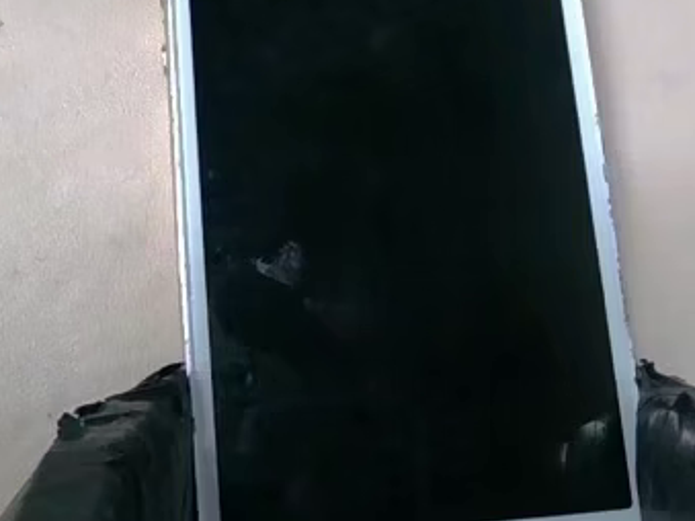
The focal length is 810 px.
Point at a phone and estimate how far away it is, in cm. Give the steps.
Pixel: (392, 204)
Endpoints: (183, 272), (614, 233)
Span in the image = √((614 − 183)² + (272 − 233)²) = 433 px
Actual span ≈ 5.5 cm
Depth = focal length × actual span ÷ span in the image = 810 × 5.5 ÷ 433 = 10.3 cm
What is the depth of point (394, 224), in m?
0.102
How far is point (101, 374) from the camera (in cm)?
10.4
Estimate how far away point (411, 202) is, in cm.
10.2
